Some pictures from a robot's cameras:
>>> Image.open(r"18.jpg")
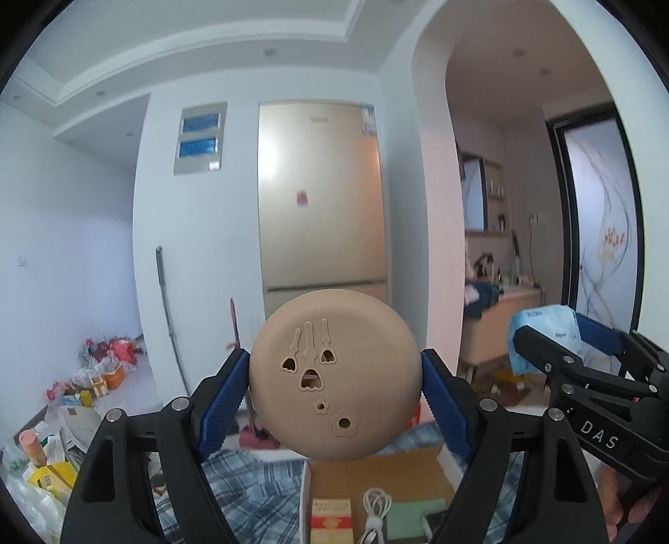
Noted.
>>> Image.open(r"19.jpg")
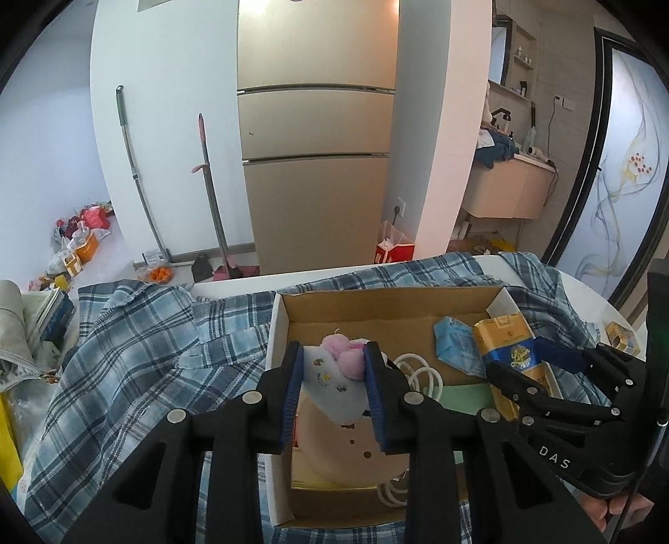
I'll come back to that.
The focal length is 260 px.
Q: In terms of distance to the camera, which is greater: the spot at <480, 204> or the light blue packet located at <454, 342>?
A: the spot at <480, 204>
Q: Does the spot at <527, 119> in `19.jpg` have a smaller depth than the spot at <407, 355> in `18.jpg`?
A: nope
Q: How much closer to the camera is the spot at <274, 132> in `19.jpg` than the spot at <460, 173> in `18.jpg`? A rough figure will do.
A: 55 cm
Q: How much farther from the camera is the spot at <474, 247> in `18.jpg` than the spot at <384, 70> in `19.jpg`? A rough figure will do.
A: 111 cm
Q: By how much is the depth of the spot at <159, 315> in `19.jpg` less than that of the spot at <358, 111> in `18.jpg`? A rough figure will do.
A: 75 cm
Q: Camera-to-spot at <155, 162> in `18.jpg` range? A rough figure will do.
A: 125 cm
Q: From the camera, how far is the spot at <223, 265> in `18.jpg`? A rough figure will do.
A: 144 cm
